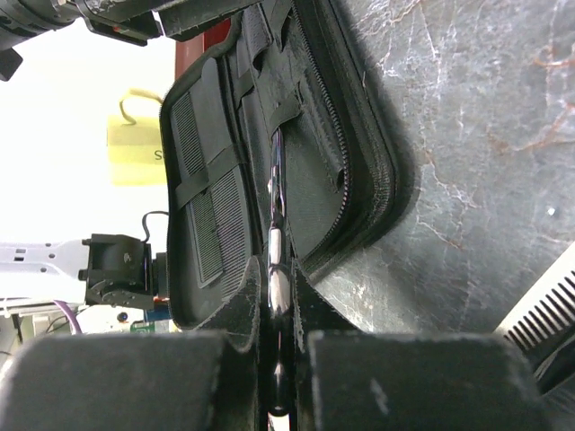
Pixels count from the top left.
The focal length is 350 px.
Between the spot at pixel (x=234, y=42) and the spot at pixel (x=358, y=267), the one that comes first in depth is the spot at pixel (x=358, y=267).
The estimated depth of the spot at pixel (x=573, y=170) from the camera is 7.1 centimetres.
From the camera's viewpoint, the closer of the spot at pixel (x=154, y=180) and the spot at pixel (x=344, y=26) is the spot at pixel (x=344, y=26).
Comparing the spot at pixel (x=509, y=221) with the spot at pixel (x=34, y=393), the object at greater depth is the spot at pixel (x=509, y=221).
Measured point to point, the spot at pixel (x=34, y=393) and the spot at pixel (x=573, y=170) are 9.4 centimetres apart.
